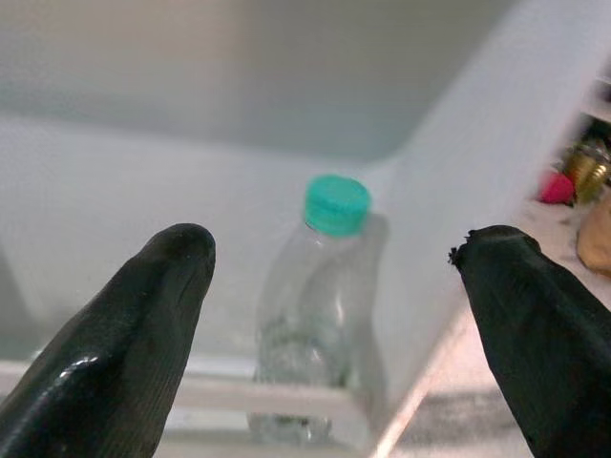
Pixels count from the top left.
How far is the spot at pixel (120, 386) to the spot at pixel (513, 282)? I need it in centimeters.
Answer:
Roughly 7.4 centimeters in a straight line.
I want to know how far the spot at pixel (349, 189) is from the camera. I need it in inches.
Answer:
Estimated at 6.4 inches.
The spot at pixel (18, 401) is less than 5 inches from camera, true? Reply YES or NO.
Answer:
YES
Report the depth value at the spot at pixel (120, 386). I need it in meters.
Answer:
Estimated at 0.059 meters.
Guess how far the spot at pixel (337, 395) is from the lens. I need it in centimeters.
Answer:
Roughly 21.0 centimeters.
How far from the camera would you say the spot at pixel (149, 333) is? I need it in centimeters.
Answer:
The camera is 6.4 centimeters from the spot at pixel (149, 333).
